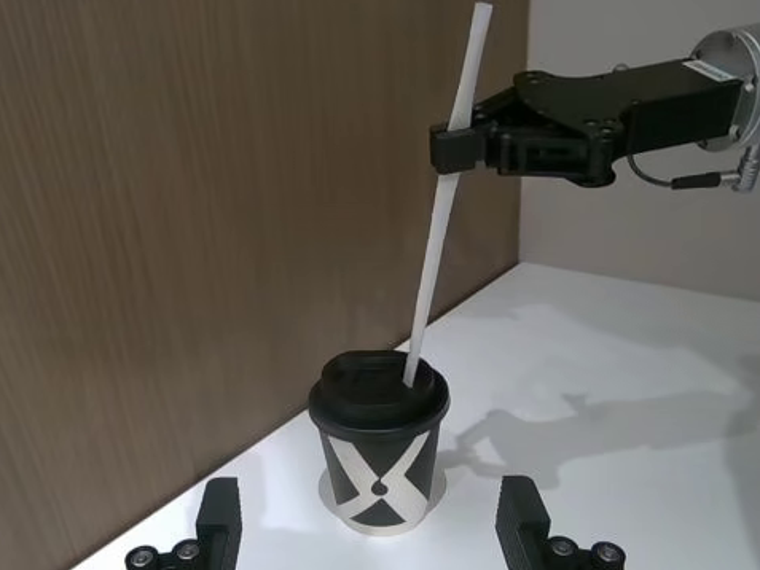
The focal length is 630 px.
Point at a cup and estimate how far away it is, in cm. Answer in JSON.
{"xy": [378, 425], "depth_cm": 37.0}
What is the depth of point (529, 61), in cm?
75.5
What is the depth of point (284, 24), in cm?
44.6
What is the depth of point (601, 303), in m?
0.751
